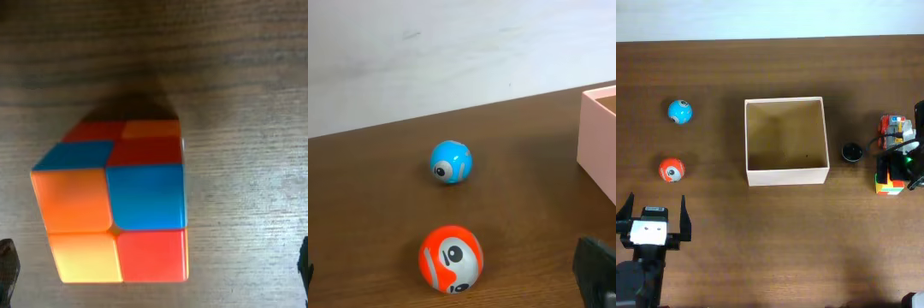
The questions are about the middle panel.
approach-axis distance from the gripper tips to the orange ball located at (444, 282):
9 cm
